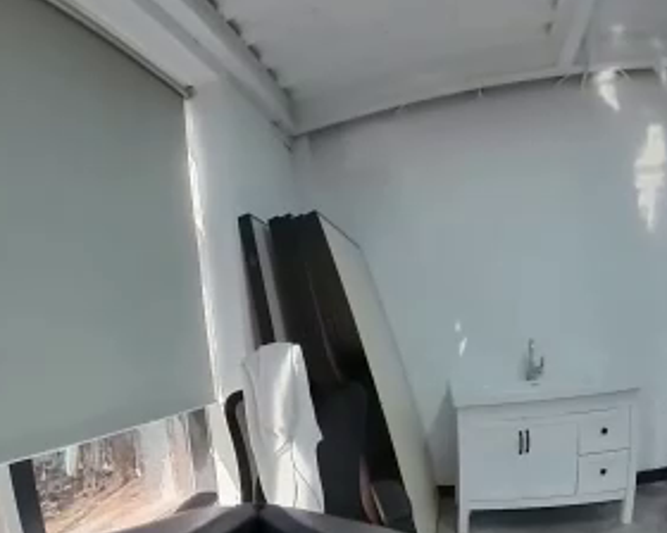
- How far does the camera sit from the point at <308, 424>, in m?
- approx. 1.209 m
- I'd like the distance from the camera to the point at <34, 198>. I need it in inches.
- approx. 35.4 in
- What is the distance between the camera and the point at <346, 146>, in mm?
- approx. 2790 mm
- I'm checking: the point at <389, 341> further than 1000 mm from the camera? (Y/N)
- Y
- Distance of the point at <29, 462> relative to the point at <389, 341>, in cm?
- approx. 196.2 cm
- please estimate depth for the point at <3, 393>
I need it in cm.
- approx. 66.1 cm
